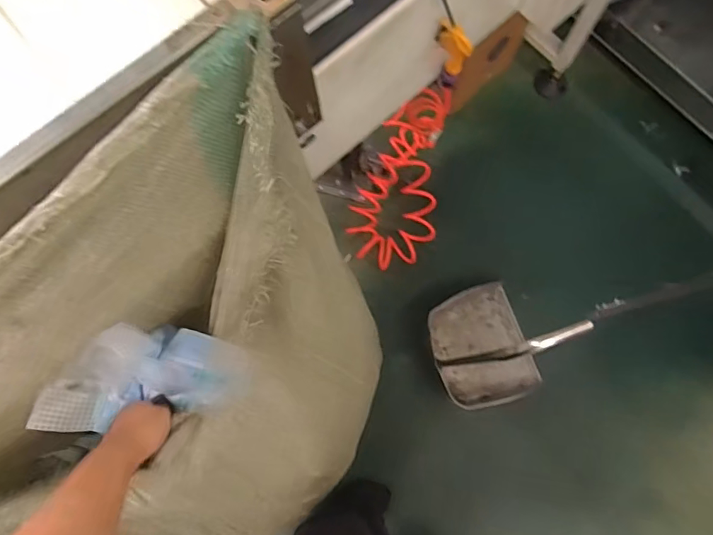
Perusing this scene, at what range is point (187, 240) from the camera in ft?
1.716

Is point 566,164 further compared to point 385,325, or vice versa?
point 566,164

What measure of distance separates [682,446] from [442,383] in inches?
26.37

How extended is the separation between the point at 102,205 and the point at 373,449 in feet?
3.207

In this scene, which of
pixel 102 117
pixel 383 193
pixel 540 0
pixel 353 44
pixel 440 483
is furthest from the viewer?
pixel 383 193

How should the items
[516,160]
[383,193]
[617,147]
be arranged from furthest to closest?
1. [516,160]
2. [617,147]
3. [383,193]

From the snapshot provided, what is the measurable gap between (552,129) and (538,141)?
72mm

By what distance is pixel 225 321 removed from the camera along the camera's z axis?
562mm

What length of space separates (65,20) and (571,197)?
1466mm

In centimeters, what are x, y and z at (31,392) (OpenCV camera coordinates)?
(-32.7, 12.6, 51.5)

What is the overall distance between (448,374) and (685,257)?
0.788 m

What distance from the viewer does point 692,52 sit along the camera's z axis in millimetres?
1358

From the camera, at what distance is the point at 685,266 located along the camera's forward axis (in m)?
1.380

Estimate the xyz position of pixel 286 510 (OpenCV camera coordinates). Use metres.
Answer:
(-0.119, 0.420, 0.854)

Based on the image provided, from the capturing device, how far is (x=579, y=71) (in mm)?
1506

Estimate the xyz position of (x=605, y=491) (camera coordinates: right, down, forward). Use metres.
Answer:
(0.635, 0.570, 1.211)

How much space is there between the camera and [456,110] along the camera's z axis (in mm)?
1383

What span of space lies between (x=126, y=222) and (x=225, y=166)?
0.108 metres

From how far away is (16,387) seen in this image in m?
0.504

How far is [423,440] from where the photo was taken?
4.047 feet

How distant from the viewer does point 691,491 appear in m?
1.214

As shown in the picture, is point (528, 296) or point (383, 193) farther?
point (528, 296)

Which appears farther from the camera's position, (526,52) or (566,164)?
(566,164)
